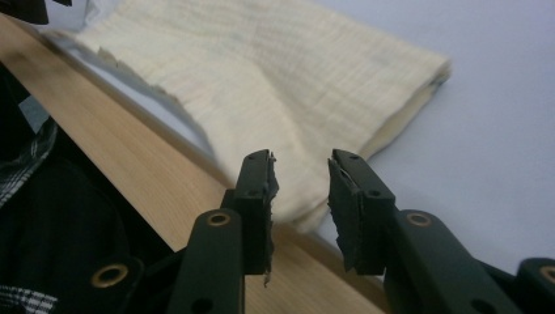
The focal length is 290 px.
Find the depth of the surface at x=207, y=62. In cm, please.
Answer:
Depth: 22.0 cm.
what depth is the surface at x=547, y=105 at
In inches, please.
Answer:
Estimated at 6.2 in.
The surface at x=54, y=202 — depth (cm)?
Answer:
I'd estimate 27.4 cm.
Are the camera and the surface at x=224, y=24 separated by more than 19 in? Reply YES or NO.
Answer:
NO.
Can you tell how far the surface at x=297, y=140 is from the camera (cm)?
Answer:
Roughly 16.2 cm from the viewpoint.
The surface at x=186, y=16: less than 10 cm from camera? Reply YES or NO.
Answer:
NO.
